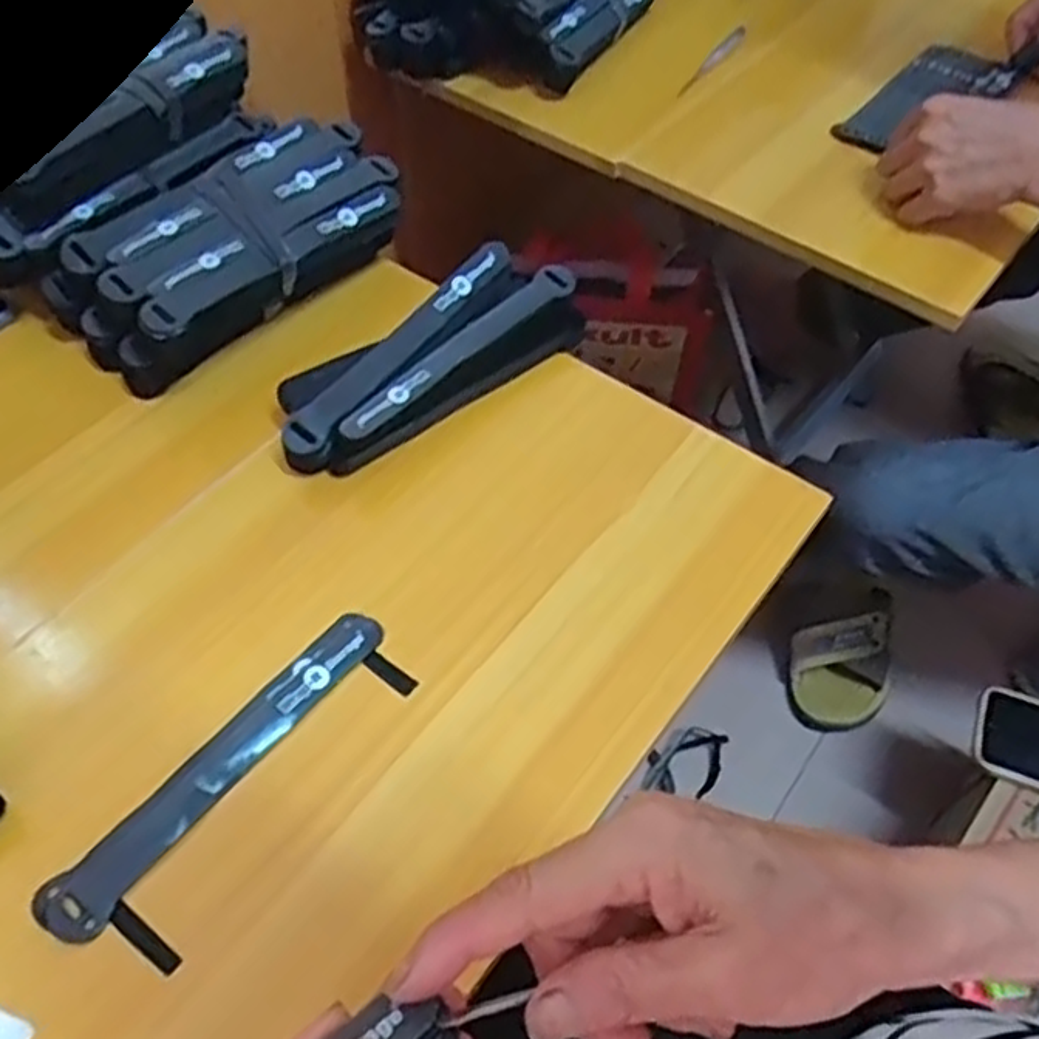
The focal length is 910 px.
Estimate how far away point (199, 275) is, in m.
0.581
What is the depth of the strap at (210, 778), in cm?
44.6
